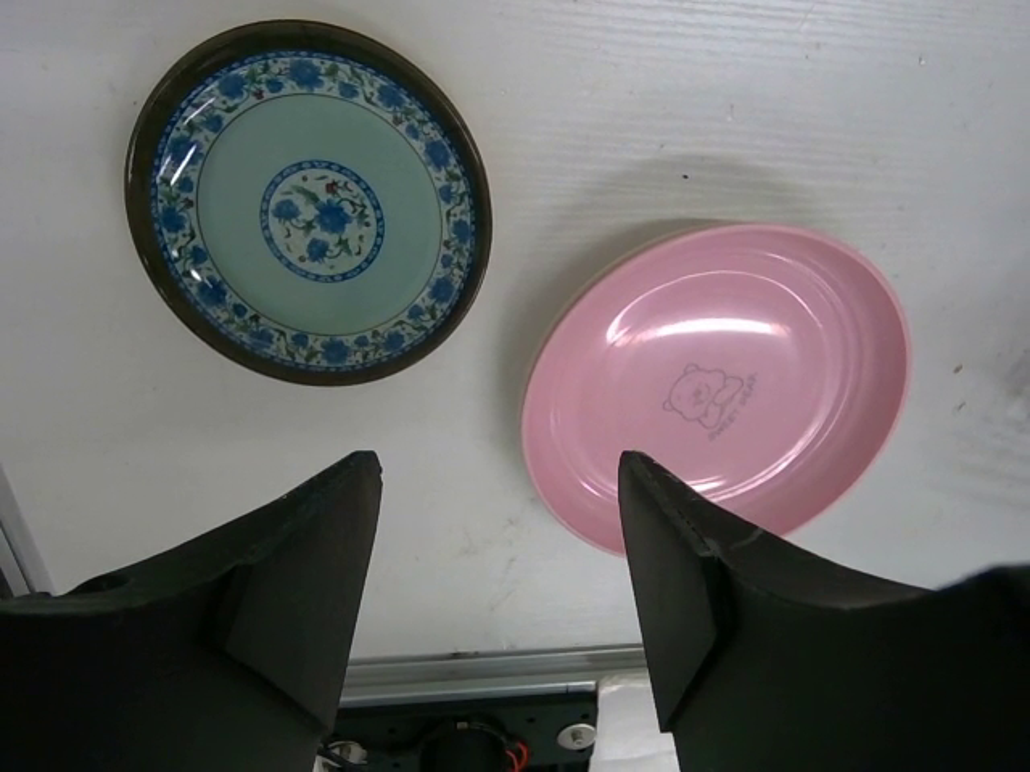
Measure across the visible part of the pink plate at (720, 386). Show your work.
Physical span ≈ 19.3 cm
Opposite edges: (523, 406), (908, 363)
Apparent span = √((908 - 523)² + (406 - 363)²) = 387 px
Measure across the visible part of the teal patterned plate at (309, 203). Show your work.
Physical span ≈ 14.8 cm
Opposite edges: (127, 202), (490, 202)
Apparent span = 490 - 127 = 363 px
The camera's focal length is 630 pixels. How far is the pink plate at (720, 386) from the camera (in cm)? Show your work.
Depth = focal length · physical span / apparent span = 630 · 19.3 / 387 = 31.4 cm
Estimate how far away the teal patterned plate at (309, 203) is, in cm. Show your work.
Depth = focal length · physical span / apparent span = 630 · 14.8 / 363 = 25.7 cm
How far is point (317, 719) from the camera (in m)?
0.103
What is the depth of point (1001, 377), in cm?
36.4
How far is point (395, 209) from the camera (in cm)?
27.9
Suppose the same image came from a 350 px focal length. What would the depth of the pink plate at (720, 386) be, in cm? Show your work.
Depth = focal length · physical span / apparent span = 350 · 19.3 / 387 = 17.5 cm
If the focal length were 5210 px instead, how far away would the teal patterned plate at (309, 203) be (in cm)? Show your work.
Depth = focal length · physical span / apparent span = 5210 · 14.8 / 363 = 212.4 cm
